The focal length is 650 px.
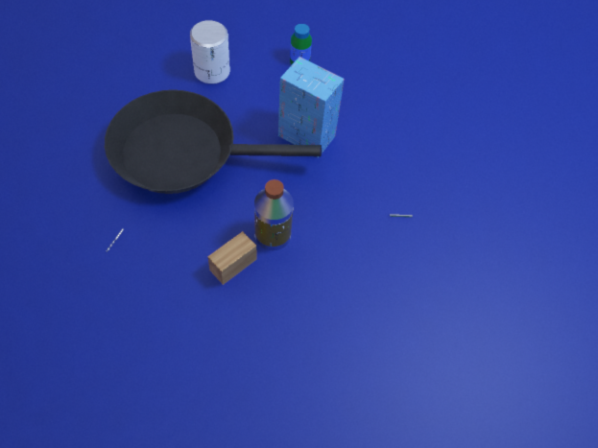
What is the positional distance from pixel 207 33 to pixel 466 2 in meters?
0.639

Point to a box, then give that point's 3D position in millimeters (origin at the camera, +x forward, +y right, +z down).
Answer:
(309, 105), at (1169, 19, -213)

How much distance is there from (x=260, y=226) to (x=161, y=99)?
372 mm

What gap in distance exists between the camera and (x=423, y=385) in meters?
1.056

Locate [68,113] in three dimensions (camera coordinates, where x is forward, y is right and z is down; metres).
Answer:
(1.303, -0.459, -0.220)

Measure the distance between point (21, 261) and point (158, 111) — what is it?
390 mm

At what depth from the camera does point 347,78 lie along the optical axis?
1389 mm

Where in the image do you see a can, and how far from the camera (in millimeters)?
(210, 52), 1281 millimeters

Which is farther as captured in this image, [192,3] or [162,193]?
[192,3]

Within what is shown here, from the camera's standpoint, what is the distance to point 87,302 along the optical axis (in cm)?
110.0

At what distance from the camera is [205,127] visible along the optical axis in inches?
51.10

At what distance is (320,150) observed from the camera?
1.195m

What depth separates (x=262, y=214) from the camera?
1.077m

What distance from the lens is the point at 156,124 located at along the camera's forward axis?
1.296m

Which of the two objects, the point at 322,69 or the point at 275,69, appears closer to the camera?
the point at 322,69

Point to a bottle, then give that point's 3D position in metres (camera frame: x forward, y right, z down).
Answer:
(300, 43), at (1.340, 0.004, -0.370)

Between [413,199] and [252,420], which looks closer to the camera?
[252,420]

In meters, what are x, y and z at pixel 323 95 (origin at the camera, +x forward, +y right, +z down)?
(1.142, 0.044, -0.225)

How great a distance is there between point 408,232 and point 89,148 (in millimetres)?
629

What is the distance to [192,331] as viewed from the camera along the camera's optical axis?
108.3 centimetres
